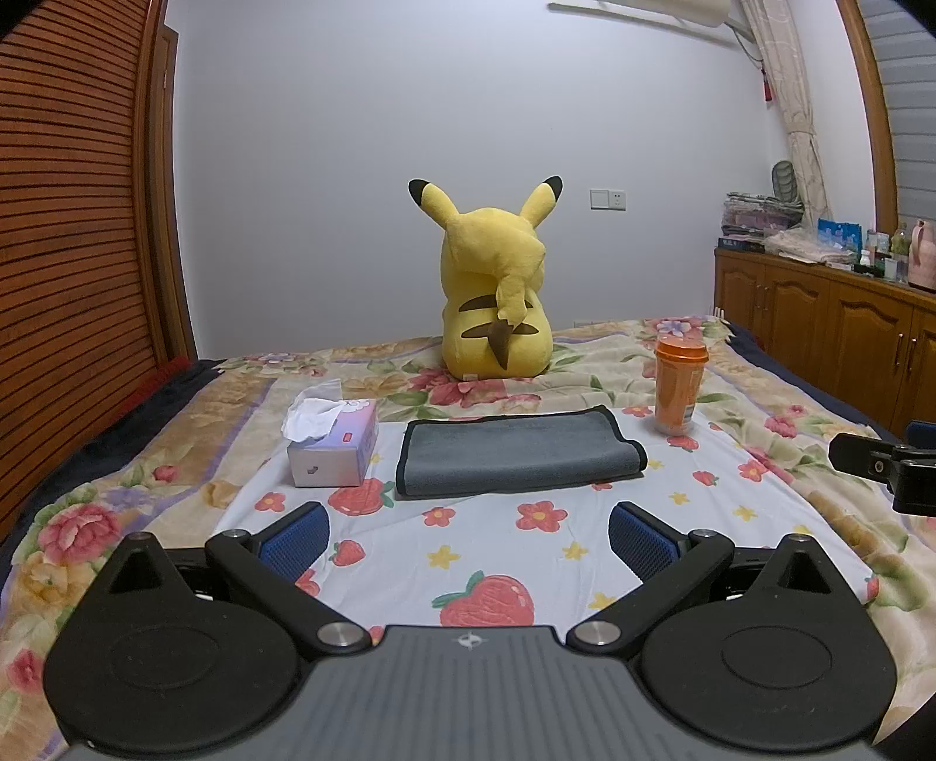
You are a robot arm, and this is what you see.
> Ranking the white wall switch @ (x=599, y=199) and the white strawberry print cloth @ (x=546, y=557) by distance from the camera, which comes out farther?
The white wall switch is further.
